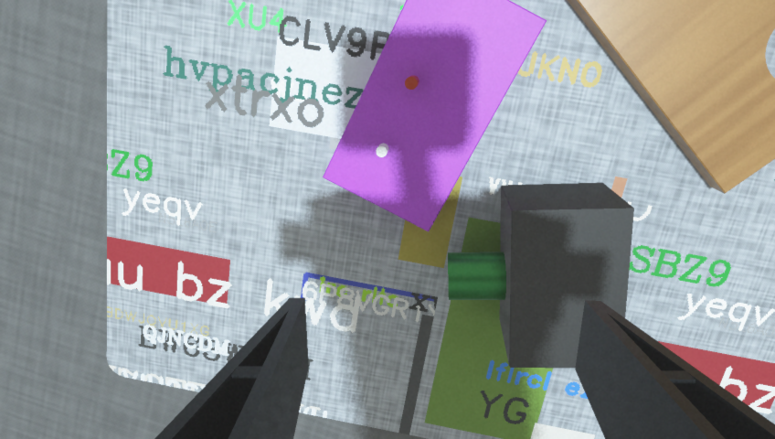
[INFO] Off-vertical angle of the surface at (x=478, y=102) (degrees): 90
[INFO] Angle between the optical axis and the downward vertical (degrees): 18
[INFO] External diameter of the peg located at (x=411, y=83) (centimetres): 0.5
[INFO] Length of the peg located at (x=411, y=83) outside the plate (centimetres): 1.5
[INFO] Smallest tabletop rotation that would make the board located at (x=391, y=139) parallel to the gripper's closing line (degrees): 64
